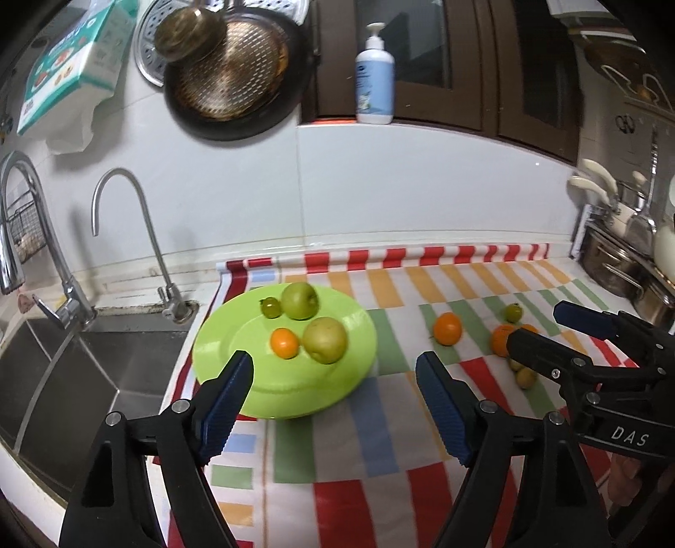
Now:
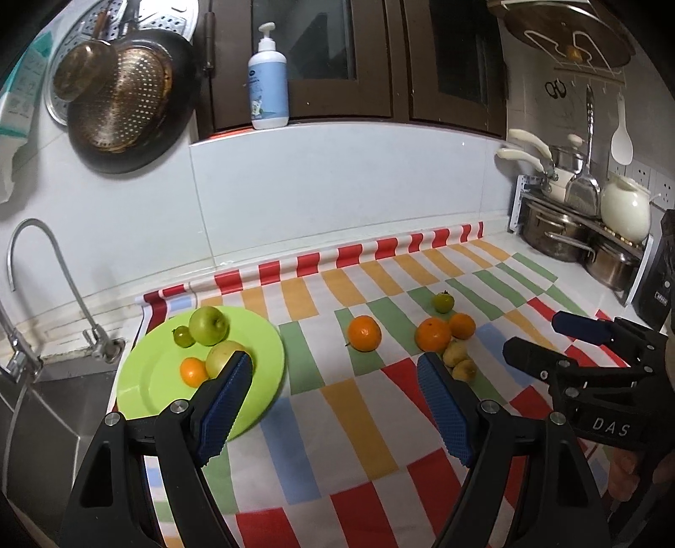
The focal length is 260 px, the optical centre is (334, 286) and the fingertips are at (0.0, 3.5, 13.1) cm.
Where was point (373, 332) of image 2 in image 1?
[456, 328]
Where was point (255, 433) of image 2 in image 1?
[342, 408]
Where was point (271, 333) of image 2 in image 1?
[363, 316]
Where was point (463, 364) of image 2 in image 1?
[527, 371]
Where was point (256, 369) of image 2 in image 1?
[347, 349]
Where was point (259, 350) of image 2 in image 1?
[351, 330]
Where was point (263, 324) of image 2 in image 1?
[355, 307]
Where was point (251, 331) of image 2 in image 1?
[343, 312]
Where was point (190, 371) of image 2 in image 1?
[282, 341]
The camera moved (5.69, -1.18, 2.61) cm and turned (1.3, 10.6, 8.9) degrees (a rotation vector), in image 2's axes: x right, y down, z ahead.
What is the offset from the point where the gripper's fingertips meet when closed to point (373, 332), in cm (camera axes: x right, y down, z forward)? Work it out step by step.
In image 1: (456, 328)
Lens distortion: too large to triangulate
Depth ≈ 27.8 cm
Right of the camera ≈ 4.3 cm
Down from the camera ≈ 5.0 cm
Offset = (right, down, depth) - fingertips = (4.3, 5.0, 27.8) - (0.0, 3.5, 13.1) = (4.3, 1.5, 14.7) cm
Is that point where the fingertips would close? no
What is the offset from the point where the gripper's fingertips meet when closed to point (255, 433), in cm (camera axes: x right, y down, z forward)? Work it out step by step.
In image 1: (342, 408)
Lens distortion: too large to triangulate
Depth ≈ 20.7 cm
Right of the camera ≈ -7.4 cm
Down from the camera ≈ 13.8 cm
Offset = (right, down, depth) - fingertips = (-7.4, 13.8, 20.7) - (0.0, 3.5, 13.1) = (-7.4, 10.3, 7.6) cm
Is that point where the fingertips would close? no
